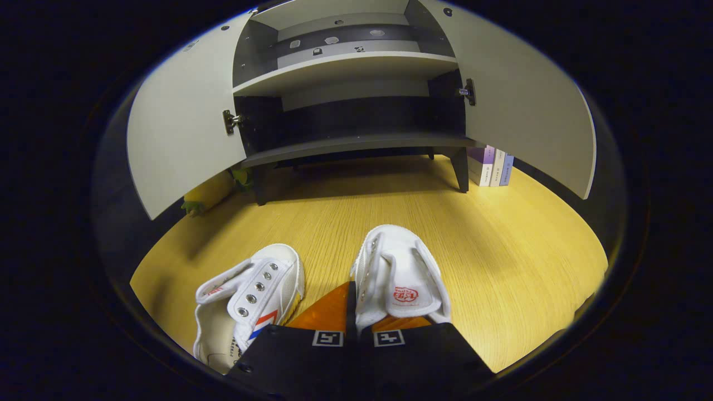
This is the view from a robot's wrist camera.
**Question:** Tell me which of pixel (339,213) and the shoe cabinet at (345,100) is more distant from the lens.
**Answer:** the shoe cabinet at (345,100)

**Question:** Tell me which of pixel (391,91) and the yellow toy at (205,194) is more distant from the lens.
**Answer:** pixel (391,91)

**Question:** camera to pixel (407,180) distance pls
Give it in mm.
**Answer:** about 426 mm

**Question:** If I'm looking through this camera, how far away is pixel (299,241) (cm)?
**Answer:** about 27.9 cm

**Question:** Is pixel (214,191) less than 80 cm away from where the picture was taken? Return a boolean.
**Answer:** true

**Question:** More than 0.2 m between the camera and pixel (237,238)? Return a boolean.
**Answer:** true

